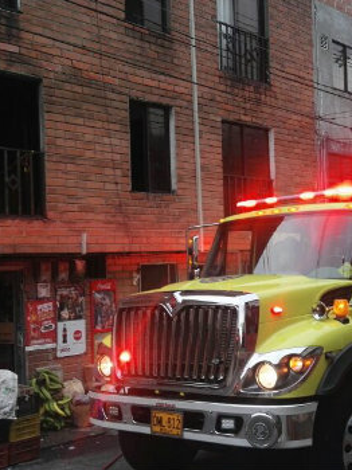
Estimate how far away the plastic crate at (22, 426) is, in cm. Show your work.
Edge pixels: (9, 428), (40, 428)
True span ~ 33.8 cm
Apparent span = 40 - 9 = 31 px
Focal length ~ 660 px
Depth = focal length * true span / apparent span = 660 * 33.8 / 31 = 719.6 cm
